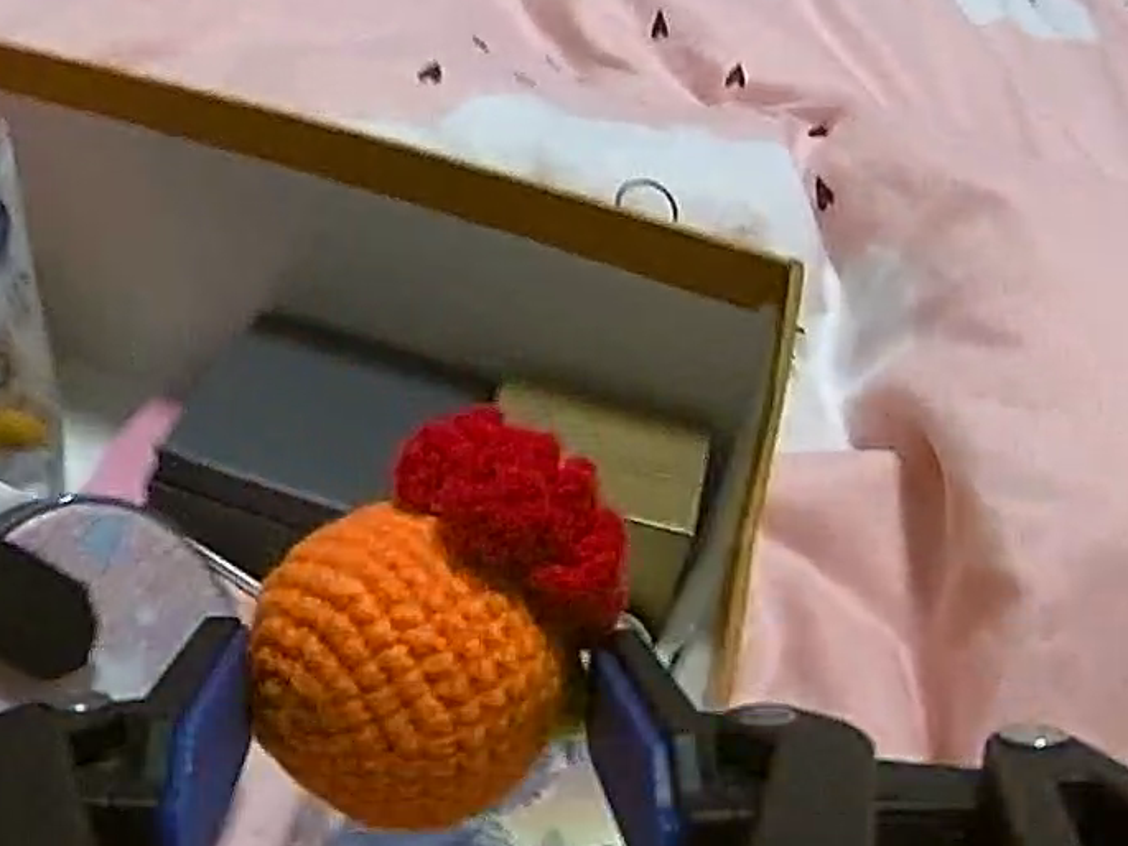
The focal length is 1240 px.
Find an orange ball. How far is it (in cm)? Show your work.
Pixel: (405, 692)
Endpoints: (275, 570), (514, 786)
Span in the image = √((514 - 275)² + (786 - 570)²) = 322 px
True span ≈ 3.7 cm
Depth = focal length · true span / span in the image = 1240 · 3.7 / 322 = 14.2 cm
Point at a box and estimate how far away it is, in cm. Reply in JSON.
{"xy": [185, 216], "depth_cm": 34.3}
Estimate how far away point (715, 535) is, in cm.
28.4
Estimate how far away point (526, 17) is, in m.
0.644
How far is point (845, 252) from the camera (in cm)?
44.6
